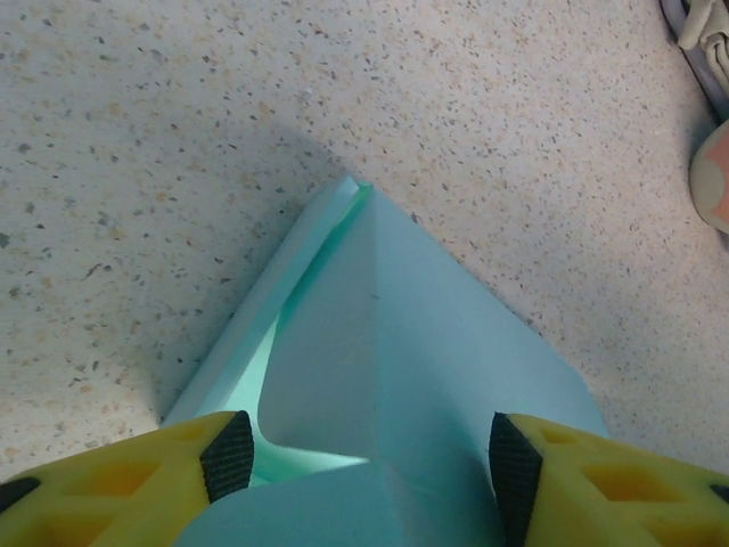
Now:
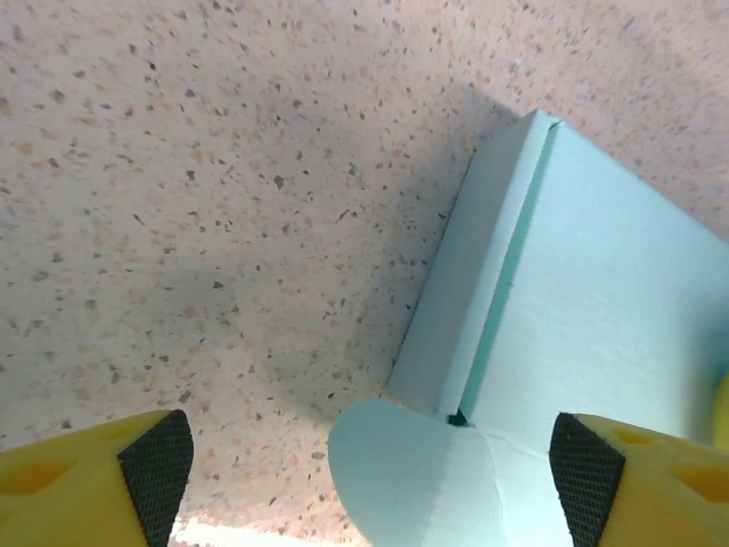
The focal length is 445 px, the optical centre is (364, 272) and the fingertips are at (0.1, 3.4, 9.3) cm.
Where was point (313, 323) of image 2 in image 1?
[57, 392]
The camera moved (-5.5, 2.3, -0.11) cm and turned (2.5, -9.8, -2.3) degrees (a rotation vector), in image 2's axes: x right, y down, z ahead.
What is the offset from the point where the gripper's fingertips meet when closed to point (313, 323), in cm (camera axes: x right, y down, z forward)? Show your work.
Match in image 1: (57, 392)
Lens distortion: small
Without the rotation = (57, 392) rotated by (-2.5, 9.8, 2.3) degrees = (151, 391)
Shift in x = 151 - 313 = -162 px
Pixels from centre = 151 - 364 = -213 px
Depth = (focal length * move right - pixels from centre * move ahead) / shift = (445 * (-5.5) - (-213) * (-0.11)) / (-162) = (-2447.5 - 23.43) / (-162) = -2470.93 / (-162) = 15.3 cm
Right of the camera = (x - centre x) * depth / focal length = (313 - 364) * 15.3 / 445 = -1.8 cm
Down from the camera = (y - centre y) * depth / focal length = (323 - 272) * 15.3 / 445 = 1.8 cm
Offset = (right, down, depth) - fingertips = (-1.8, 1.8, 15.3) - (0.1, 3.4, 9.3) = (-1.9, -1.6, 6.0) cm
Between the fingers? no
